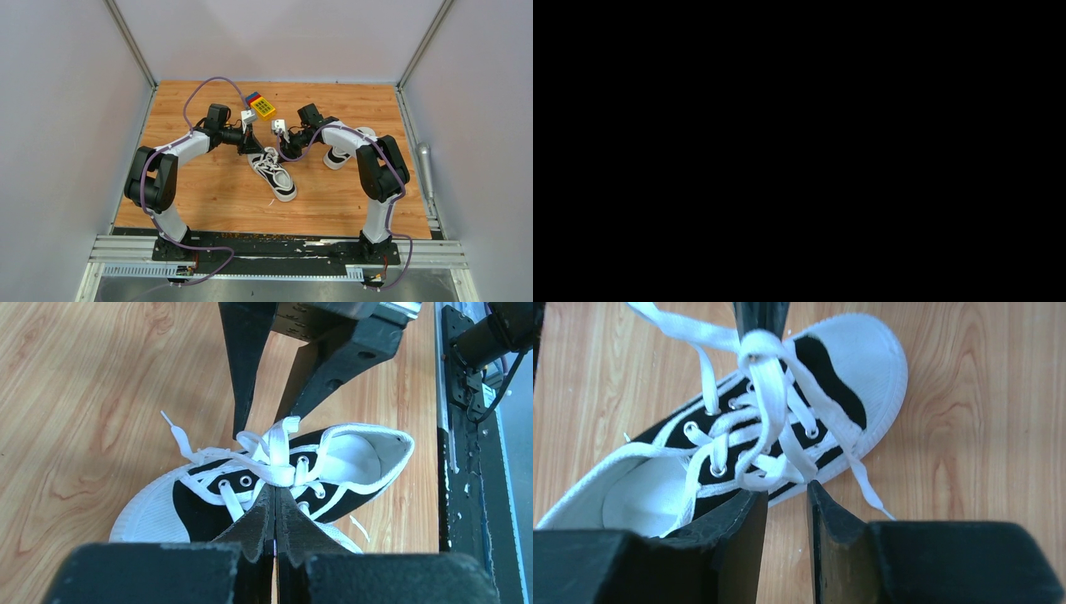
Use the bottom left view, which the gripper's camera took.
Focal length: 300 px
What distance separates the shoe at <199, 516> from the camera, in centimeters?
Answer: Approximately 20.6 cm
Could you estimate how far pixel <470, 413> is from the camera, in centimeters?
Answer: Approximately 42.4 cm
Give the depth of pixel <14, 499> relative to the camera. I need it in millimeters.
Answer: Approximately 207 mm
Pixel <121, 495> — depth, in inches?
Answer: Approximately 9.1 in
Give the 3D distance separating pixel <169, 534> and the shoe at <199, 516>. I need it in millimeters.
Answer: Approximately 22 mm
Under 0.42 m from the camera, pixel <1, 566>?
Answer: Yes
